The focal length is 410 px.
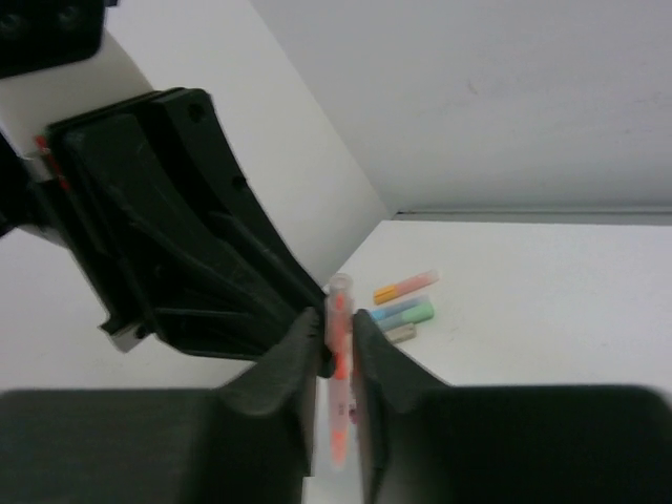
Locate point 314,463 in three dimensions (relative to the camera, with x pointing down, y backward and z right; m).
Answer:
(0.266, -0.522, -0.034)

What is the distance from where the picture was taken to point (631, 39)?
450 millimetres

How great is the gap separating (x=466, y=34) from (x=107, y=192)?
1.894ft

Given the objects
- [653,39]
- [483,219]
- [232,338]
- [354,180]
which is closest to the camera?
[232,338]

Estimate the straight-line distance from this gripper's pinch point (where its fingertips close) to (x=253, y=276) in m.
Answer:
0.036

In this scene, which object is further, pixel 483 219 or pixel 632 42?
pixel 483 219

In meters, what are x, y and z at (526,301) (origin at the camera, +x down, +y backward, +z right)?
(0.060, -0.522, 0.235)

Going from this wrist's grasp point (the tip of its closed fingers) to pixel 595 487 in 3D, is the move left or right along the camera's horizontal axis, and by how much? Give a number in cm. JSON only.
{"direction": "right", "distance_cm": 2.0}

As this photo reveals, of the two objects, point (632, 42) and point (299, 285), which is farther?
point (632, 42)

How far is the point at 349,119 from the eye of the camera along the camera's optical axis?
0.872m

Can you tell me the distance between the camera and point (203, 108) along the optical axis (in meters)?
0.164

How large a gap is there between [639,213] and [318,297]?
1.857ft

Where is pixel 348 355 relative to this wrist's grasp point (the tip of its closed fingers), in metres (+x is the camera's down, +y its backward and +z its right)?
(0.014, -0.003, 0.005)

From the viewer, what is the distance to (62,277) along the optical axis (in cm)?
66.5

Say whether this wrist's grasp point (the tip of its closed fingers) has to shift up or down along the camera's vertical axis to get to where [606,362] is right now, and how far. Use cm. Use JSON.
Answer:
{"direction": "down", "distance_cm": 8.5}

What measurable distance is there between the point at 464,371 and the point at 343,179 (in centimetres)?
57.2

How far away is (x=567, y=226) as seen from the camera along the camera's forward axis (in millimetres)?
582

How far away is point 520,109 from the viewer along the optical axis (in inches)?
23.54

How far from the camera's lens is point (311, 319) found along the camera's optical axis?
0.429 feet

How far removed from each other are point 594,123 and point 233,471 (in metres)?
0.636

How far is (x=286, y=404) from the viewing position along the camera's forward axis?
68 mm

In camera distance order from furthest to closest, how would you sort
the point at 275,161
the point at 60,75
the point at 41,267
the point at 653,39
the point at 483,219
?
the point at 275,161, the point at 483,219, the point at 41,267, the point at 653,39, the point at 60,75

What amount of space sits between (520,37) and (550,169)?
0.677 ft

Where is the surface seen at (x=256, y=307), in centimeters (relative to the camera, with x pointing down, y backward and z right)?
(2.0, -15.5, -3.2)

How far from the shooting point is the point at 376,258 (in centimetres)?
81.2

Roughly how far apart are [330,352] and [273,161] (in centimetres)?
75.0

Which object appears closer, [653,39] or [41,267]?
[653,39]
